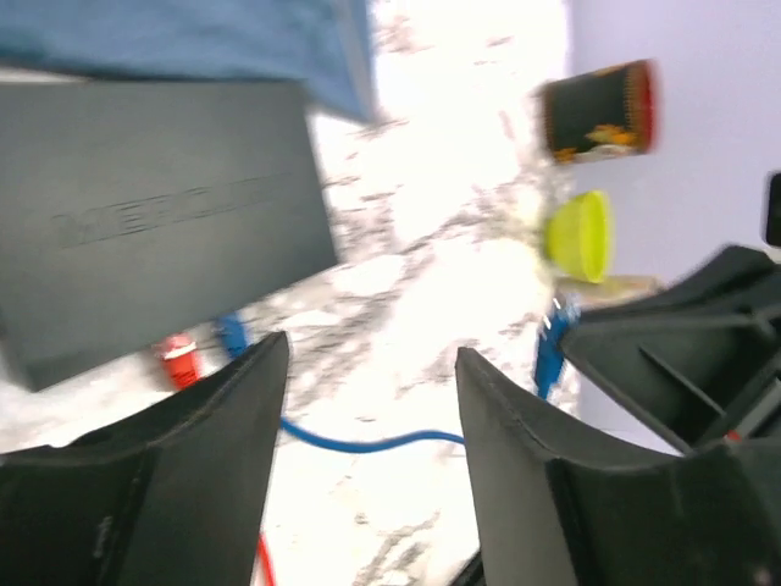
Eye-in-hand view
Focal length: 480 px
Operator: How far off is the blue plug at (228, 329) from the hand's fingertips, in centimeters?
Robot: Roughly 10.5 centimeters
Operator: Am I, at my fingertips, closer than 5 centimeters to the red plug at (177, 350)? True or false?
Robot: False
